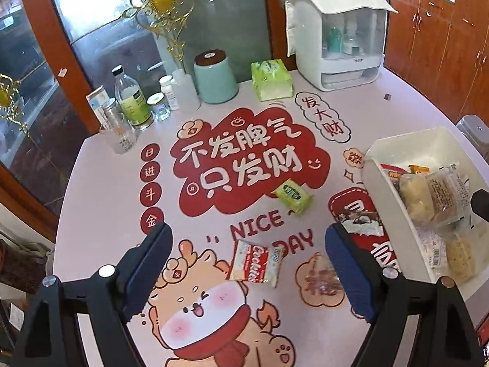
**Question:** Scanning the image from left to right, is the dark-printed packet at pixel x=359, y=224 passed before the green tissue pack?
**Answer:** No

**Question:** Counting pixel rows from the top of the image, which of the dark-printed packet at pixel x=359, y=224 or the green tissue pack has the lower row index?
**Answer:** The green tissue pack

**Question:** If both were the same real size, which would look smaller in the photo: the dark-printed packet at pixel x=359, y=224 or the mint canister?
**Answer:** The mint canister

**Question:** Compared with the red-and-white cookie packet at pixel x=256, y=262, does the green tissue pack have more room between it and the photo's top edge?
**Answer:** No

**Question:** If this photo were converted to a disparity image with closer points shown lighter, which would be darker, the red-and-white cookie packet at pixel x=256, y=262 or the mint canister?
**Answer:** The mint canister

